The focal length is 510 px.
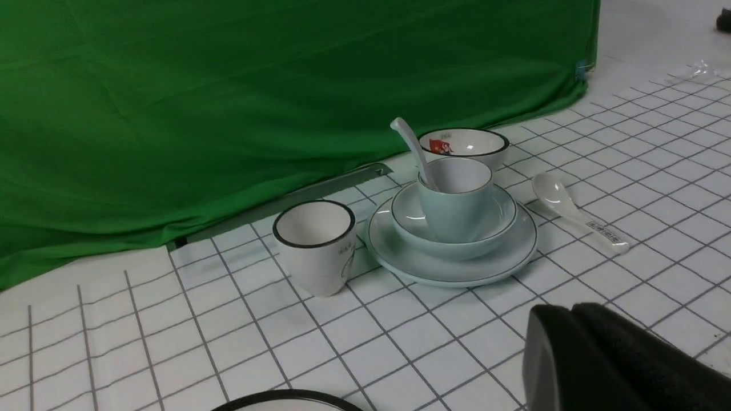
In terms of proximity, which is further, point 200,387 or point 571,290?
point 571,290

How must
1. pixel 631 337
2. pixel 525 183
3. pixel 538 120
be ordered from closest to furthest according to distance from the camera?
pixel 631 337, pixel 525 183, pixel 538 120

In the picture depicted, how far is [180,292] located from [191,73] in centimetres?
23.2

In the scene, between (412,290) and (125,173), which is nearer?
(412,290)

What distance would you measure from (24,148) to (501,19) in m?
0.597

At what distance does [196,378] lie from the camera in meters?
0.434

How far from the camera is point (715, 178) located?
638mm

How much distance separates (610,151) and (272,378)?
546 mm

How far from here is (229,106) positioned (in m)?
0.590

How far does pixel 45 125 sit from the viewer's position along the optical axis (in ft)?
1.694

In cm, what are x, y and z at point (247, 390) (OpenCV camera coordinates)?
(-9.7, 14.5, 42.0)

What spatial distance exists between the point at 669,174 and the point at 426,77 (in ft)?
1.084

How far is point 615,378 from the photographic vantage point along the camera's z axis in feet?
0.280

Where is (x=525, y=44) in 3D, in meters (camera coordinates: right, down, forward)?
(0.229, -0.243, 0.752)

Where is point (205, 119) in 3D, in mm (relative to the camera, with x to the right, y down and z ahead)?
(-183, -105, 584)

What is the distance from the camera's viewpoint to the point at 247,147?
0.619 m

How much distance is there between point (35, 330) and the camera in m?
0.493

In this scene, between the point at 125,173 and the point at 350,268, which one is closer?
the point at 350,268

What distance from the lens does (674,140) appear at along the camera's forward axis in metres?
0.726

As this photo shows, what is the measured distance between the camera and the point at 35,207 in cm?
54.6

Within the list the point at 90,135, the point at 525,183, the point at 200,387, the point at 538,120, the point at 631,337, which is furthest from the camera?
the point at 538,120

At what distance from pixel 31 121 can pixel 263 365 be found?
1.093 feet

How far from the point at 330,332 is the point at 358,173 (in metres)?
0.278
